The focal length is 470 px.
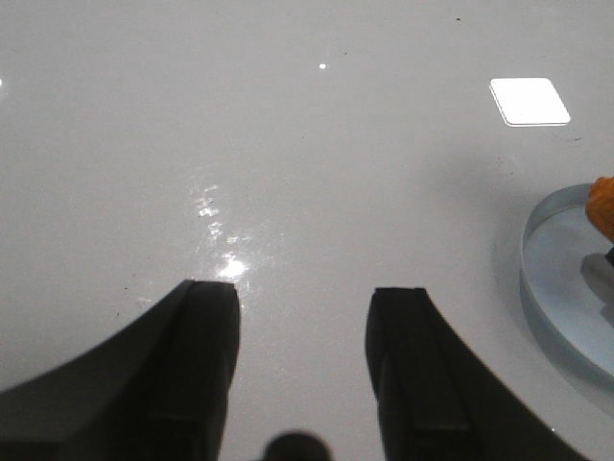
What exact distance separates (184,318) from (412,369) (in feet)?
0.155

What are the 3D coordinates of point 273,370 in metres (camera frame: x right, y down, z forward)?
(-0.023, 0.110, 0.323)

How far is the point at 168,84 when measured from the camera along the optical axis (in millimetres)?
500

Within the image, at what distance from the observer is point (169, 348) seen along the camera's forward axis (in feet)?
0.296

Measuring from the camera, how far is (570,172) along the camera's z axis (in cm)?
44.6

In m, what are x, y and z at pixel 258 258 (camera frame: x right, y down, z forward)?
(-0.039, 0.040, 0.375)

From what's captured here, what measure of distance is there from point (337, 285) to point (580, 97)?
0.358 metres

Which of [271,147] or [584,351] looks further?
[271,147]

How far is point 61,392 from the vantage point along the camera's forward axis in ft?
0.230

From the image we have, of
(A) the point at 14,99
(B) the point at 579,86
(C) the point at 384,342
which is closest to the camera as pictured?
(C) the point at 384,342

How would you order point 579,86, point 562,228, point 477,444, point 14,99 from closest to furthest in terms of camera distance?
point 477,444 < point 562,228 < point 14,99 < point 579,86

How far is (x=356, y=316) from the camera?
34.9 centimetres

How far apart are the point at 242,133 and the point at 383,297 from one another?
372mm

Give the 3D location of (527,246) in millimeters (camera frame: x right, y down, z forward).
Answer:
(182, 31, 392)

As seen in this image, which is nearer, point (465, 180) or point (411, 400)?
point (411, 400)

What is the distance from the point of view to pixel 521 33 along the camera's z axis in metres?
0.583

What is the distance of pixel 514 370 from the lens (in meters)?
0.330

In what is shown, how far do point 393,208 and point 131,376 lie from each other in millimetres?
352

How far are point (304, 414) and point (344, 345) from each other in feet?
0.178

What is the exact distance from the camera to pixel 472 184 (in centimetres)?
43.1

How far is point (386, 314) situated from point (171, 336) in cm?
4.5

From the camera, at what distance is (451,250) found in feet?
1.271
